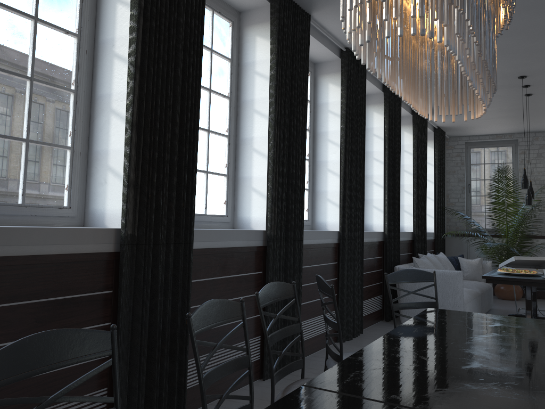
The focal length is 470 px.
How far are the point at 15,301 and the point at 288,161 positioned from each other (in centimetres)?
258

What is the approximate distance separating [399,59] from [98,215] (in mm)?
2000

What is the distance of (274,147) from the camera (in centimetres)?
401

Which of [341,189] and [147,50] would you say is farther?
[341,189]

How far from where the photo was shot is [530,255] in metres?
9.02

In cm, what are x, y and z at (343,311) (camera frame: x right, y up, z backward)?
(78, -139, -518)

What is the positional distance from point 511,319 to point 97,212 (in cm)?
265

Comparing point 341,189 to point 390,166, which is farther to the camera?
point 390,166

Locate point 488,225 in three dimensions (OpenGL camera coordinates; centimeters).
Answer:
(459, -84, -1000)

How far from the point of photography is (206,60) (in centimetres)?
394

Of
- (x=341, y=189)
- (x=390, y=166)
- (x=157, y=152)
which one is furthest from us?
(x=390, y=166)

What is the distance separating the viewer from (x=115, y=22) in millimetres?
2875

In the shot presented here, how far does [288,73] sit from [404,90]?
2726 millimetres

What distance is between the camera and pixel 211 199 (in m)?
3.94

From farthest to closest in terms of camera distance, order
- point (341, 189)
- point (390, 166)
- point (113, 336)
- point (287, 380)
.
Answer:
1. point (390, 166)
2. point (341, 189)
3. point (287, 380)
4. point (113, 336)

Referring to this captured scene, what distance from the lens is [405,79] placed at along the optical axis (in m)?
1.62

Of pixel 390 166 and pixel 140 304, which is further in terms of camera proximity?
pixel 390 166

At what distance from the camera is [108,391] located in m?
2.57

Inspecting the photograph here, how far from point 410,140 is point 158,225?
616cm

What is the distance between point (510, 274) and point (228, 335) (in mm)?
5279

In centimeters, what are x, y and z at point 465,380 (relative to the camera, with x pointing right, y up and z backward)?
(71, -72, -173)

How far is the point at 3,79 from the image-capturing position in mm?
2494

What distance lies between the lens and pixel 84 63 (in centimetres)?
288
